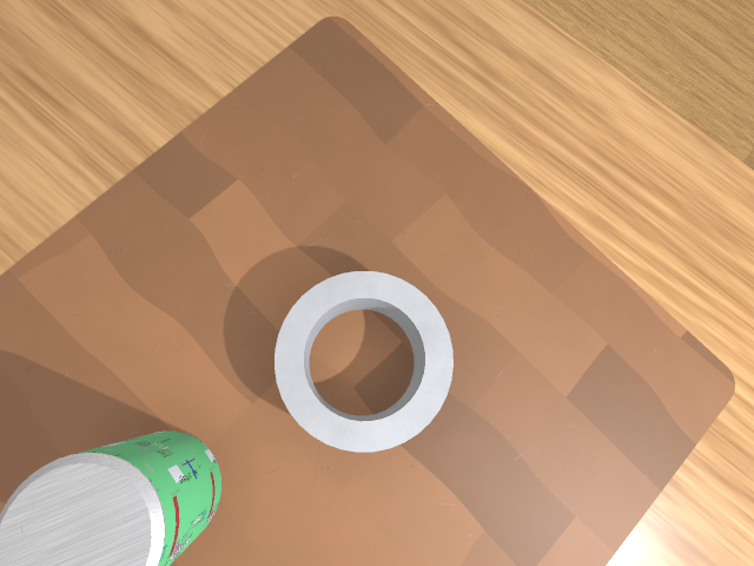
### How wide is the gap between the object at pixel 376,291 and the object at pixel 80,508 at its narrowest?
0.06 metres

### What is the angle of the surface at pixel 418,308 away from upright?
90 deg

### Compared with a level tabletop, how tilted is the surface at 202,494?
90 deg

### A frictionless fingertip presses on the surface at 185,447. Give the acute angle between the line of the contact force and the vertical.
90 deg

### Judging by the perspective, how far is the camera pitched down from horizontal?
77 deg

